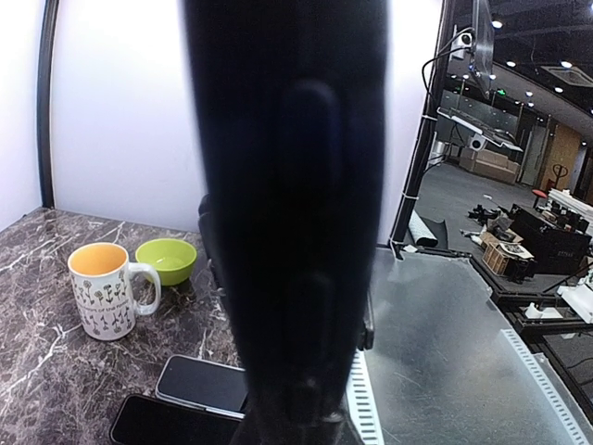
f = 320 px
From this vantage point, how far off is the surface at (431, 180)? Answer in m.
The surface at (431, 180) sits about 5.216 m away.
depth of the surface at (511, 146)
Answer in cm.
59.3 cm.
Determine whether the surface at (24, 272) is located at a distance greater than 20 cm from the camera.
Yep.
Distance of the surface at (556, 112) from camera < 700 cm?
Yep.
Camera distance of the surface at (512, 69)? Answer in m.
Looks like 4.083 m.
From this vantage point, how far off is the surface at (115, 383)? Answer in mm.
Depth: 329 mm.
